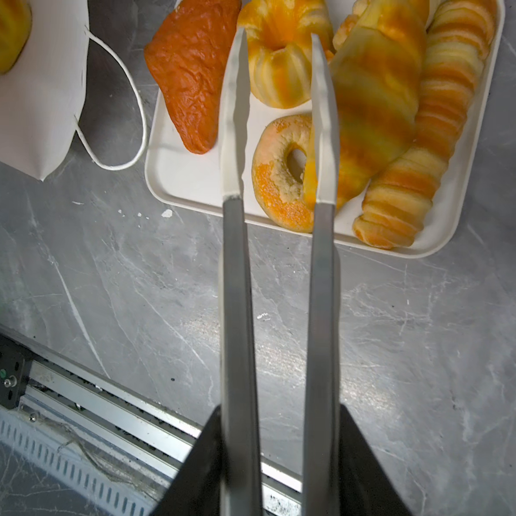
Does a band rising from the image's bottom edge touch the twisted roll before it touches the bagel?
no

Imagine arms parked at each side of the frame. Which arm, left or right, would need to stretch more to reach the twisted roll?
left

To make the wrinkled dark-orange wedge's bounding box enclose the ribbed loaf as well, do you extend it on the left or right side?
right

Suppose the wrinkled dark-orange wedge is to be moved into the bagel's column of the photo. Is the needed shift toward the left?
no

Which is nearer the left edge of the frame, the bagel or the twisted roll?
the bagel

To get the ribbed loaf out of the picture by the longest sideways route, do I slide it right or left?
left

